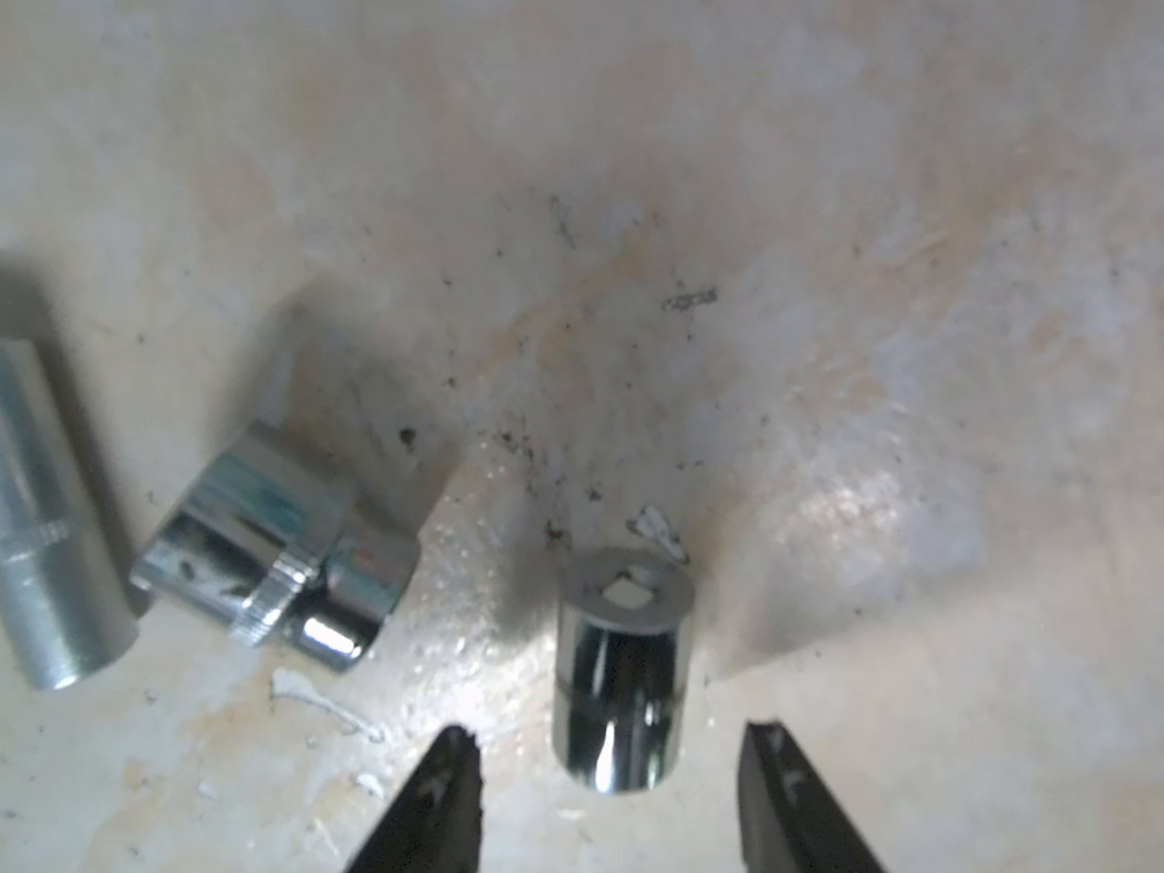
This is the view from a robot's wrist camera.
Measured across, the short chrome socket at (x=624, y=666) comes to 0.02 metres.
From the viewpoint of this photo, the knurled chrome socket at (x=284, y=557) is 0.09 metres away.
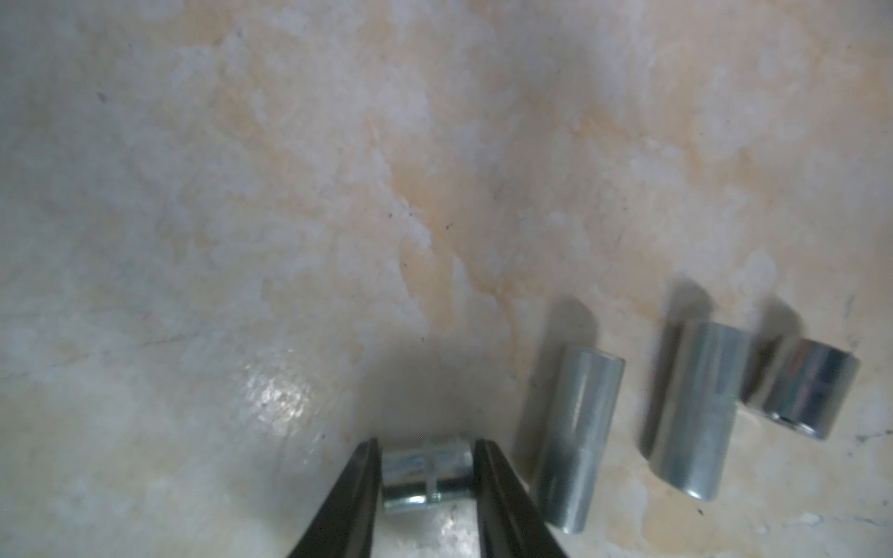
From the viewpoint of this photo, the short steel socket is 0.09 metres away.
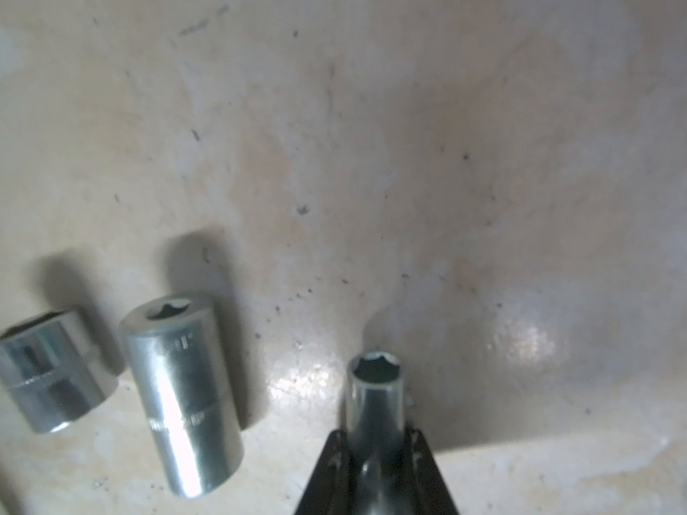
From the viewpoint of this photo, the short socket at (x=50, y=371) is 0.08 metres away.
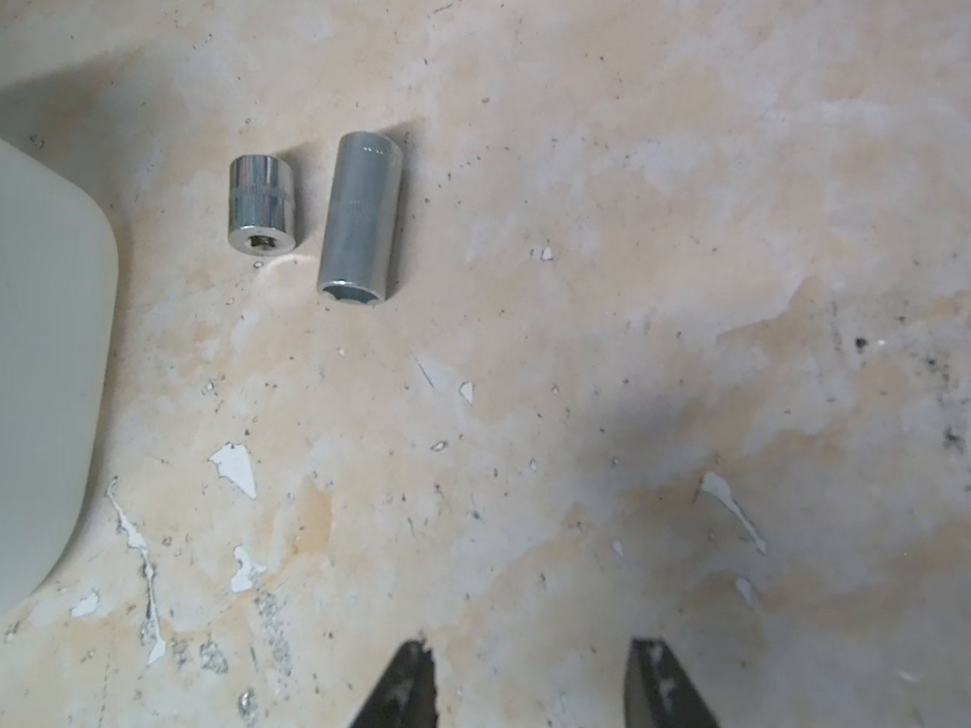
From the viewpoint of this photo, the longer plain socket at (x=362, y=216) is 0.17 metres away.
